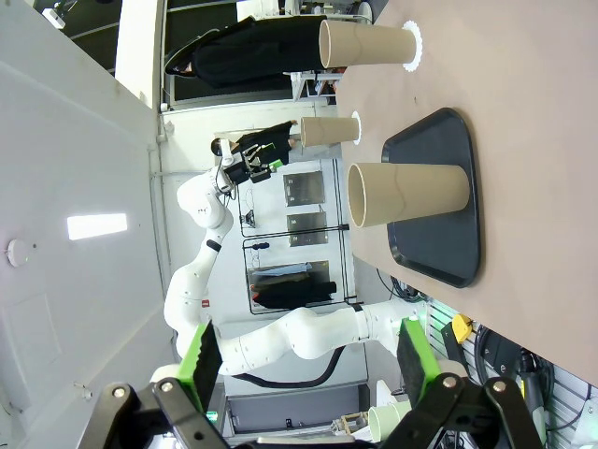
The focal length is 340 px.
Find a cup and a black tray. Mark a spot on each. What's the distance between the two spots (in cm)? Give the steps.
Cup: at (387, 192), depth ≈ 40.4 cm
Black tray: at (439, 245), depth ≈ 53.3 cm
Difference across the image ≈ 14.3 cm
Depth difference = 53.3 - 40.4 = 12.9 cm
Total distance = sqrt(difference across the image^2 + depth difference^2) = sqrt(14.3^2 + 12.9^2) = 19.3 cm
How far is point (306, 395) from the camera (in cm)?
446.0
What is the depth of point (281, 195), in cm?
442.8
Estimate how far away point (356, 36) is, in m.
0.475
